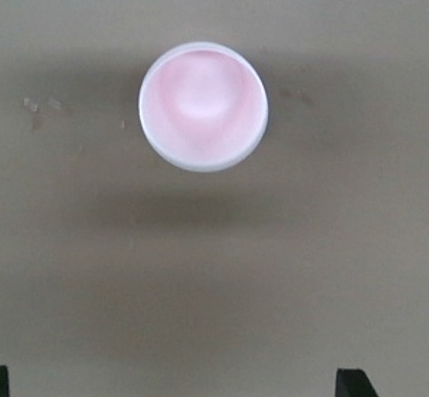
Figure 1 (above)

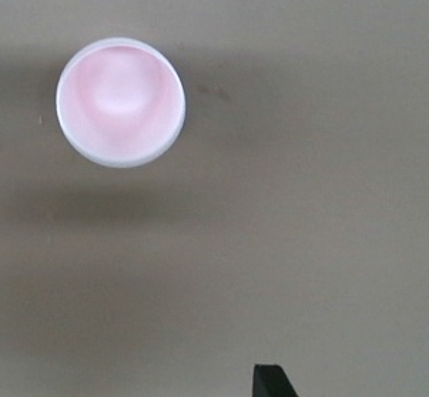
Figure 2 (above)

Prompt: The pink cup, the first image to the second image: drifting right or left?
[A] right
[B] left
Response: B

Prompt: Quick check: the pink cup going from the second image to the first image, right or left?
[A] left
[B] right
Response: B

